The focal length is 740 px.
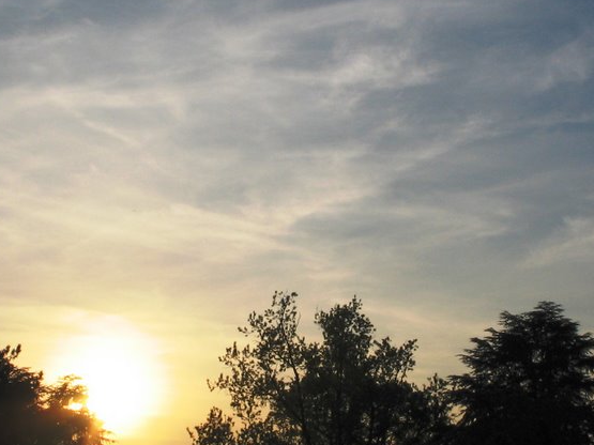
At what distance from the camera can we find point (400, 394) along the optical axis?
36.4 meters

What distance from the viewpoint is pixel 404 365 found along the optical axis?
37426 millimetres

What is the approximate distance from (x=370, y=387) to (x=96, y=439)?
44.9 meters

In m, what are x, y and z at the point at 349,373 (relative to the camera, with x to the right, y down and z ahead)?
(2.59, 7.47, 36.67)

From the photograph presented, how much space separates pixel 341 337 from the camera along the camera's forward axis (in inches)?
1465

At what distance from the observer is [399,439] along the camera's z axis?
3637cm

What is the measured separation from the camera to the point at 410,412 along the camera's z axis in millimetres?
36265

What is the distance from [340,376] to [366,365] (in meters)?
1.40

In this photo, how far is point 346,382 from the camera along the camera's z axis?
3652 centimetres

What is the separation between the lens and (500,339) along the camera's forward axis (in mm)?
43601

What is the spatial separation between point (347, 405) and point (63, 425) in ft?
118

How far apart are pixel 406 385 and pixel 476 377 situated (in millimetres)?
6431

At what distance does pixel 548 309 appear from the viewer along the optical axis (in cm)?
4418

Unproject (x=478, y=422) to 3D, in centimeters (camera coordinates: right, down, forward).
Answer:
(452, 496, 1850)

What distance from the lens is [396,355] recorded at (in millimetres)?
37356

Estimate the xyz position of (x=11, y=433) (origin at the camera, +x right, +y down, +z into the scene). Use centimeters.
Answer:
(-2188, 1620, 5695)
